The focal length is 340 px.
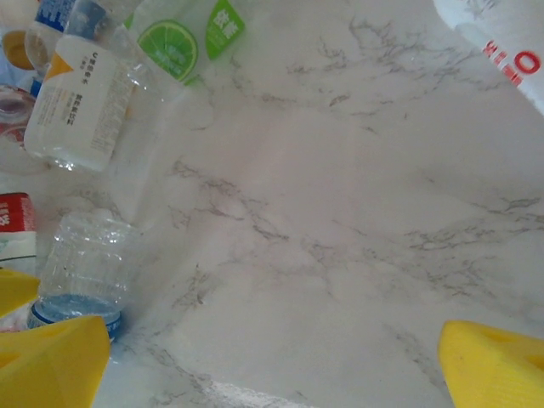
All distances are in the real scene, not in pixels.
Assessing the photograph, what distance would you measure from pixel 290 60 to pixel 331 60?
0.034 metres

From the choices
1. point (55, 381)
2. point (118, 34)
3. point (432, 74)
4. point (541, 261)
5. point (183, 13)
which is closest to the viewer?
point (55, 381)

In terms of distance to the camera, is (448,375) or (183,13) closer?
(448,375)

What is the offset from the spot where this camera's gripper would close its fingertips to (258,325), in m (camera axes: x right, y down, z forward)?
(-0.010, 0.048, 0.144)

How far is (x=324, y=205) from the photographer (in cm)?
23.2

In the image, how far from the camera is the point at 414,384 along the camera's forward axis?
0.193 meters

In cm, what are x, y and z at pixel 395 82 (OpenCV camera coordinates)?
(8.4, -8.4, 22.6)

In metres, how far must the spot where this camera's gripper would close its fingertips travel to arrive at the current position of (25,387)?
0.056

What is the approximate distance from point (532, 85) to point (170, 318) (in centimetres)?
27.7

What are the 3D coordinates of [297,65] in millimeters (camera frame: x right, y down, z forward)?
(20, -110, 260)

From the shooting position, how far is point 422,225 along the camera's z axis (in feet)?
0.675

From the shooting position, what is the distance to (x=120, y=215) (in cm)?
30.8

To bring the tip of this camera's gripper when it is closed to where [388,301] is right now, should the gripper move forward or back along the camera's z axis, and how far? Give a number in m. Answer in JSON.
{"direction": "forward", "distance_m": 0.113}

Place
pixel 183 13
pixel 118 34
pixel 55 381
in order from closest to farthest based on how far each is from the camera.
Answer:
pixel 55 381
pixel 183 13
pixel 118 34

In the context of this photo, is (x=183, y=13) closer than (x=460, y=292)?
No

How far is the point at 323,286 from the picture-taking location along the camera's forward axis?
0.223 meters

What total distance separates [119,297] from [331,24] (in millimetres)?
286

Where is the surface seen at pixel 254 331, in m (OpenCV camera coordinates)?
(-0.012, 0.088, 0.237)

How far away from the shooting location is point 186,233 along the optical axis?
0.900 feet

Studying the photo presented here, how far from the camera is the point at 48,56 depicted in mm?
336

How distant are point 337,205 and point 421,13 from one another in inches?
5.68

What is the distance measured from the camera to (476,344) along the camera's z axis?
77 mm

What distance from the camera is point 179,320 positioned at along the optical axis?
0.864 ft

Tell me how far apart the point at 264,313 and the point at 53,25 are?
33.4 cm

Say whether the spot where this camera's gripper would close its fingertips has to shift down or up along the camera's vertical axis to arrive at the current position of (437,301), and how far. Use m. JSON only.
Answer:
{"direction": "down", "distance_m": 0.020}

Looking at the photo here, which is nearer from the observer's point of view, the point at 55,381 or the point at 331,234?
the point at 55,381

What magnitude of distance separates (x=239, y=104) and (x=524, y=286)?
229 mm
